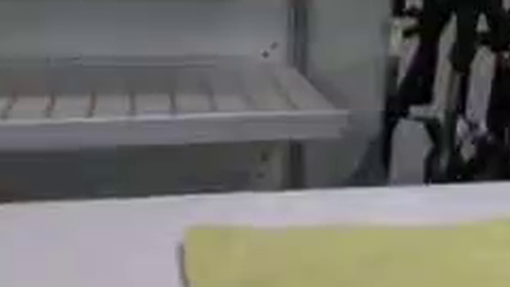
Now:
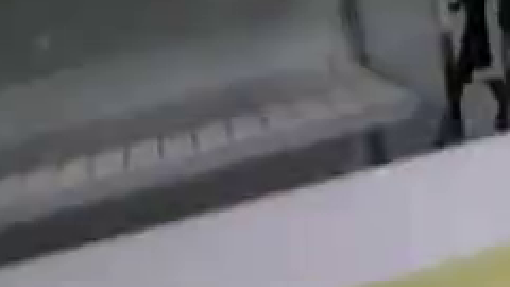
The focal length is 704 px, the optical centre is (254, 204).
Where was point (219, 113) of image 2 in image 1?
[129, 84]
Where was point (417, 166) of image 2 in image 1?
[330, 202]
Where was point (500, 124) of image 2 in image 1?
[429, 165]
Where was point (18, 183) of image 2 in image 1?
out of view
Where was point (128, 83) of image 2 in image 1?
[37, 27]
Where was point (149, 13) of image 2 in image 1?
out of view
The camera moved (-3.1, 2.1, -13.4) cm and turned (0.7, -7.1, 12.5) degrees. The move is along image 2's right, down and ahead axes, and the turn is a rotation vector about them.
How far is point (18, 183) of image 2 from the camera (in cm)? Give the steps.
In image 1: out of view, so can't triangulate
Depth ≈ 116.3 cm
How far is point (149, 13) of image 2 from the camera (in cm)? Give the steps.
In image 1: out of view, so can't triangulate
Depth ≈ 136.3 cm
